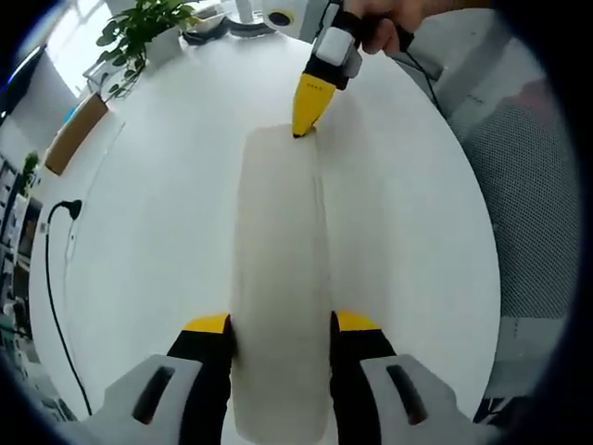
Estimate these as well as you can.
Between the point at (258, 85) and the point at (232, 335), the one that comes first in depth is the point at (232, 335).
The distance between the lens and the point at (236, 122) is 0.201 metres.
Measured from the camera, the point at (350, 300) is 0.125 metres away.
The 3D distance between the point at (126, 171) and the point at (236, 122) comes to 0.178 metres.
